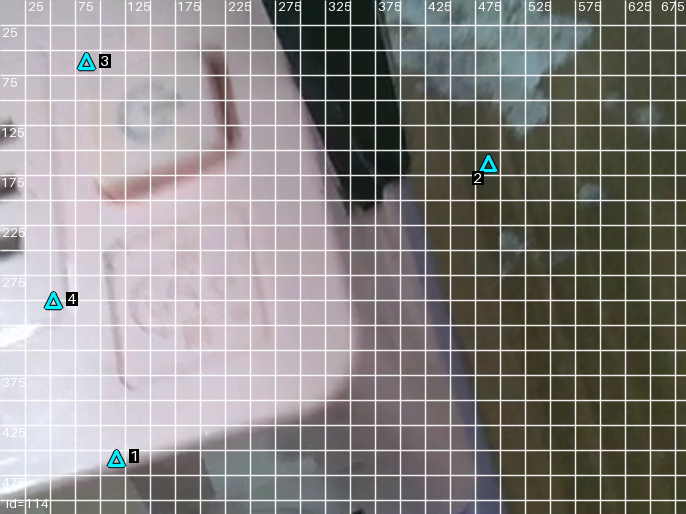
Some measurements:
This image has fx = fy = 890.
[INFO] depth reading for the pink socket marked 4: 7.4 centimeters
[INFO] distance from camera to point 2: 16.9 centimeters
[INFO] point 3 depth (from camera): 8.4 centimeters
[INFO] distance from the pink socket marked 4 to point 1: 1.6 centimeters
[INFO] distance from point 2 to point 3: 10.0 centimeters
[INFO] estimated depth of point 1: 6.7 centimeters
